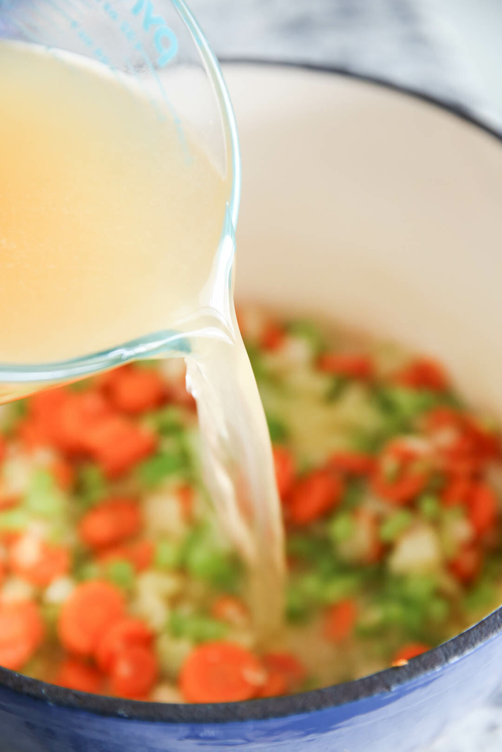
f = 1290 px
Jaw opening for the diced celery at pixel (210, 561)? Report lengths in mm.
11 mm
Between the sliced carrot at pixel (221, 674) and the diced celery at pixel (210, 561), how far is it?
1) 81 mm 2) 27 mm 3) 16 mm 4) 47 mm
4
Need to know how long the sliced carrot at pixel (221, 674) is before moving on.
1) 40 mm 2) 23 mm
2
